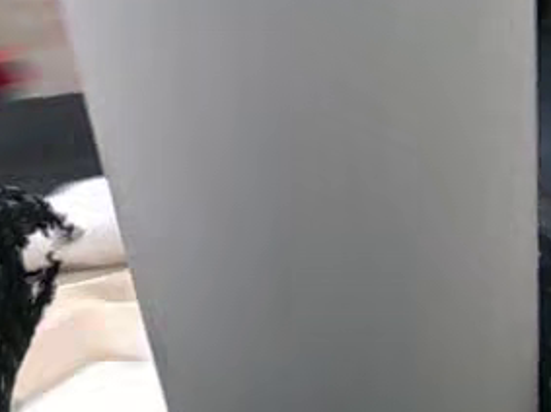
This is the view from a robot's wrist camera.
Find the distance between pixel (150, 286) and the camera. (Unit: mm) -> 64 mm.
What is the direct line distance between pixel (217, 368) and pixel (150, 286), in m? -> 0.009 m.
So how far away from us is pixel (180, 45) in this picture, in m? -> 0.053 m.
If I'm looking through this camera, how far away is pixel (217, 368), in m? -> 0.062 m.
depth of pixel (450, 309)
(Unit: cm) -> 5.9 cm.
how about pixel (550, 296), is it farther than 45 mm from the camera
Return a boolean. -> True
